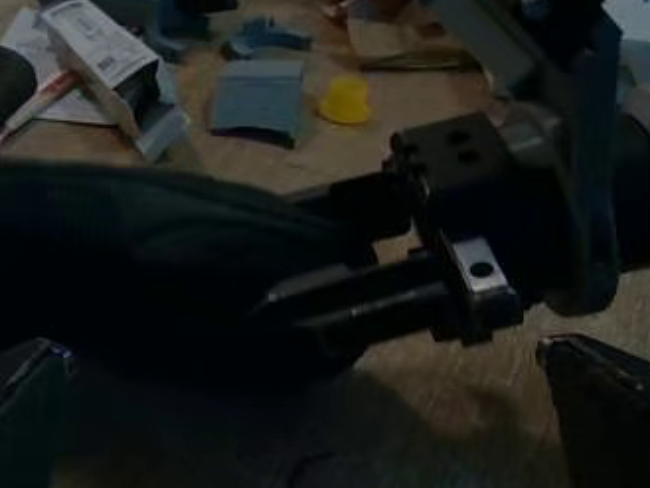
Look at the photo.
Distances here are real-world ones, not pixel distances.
Measured point to point, the spot at pixel x=42, y=348 and the spot at pixel x=85, y=477 are 16 centimetres apart.
Taking depth into account, the spot at pixel x=85, y=214 and the spot at pixel x=386, y=0 are 43 centimetres apart.
From where the picture was taken, the spot at pixel x=85, y=214 is about 22 centimetres away.
The spot at pixel x=459, y=449 lies at roughly 27 centimetres from the camera.
Measured from the camera, the spot at pixel x=83, y=66 is 44 centimetres away.
The distance separating the spot at pixel x=83, y=66 and the spot at pixel x=449, y=394 is roughly 28 centimetres.
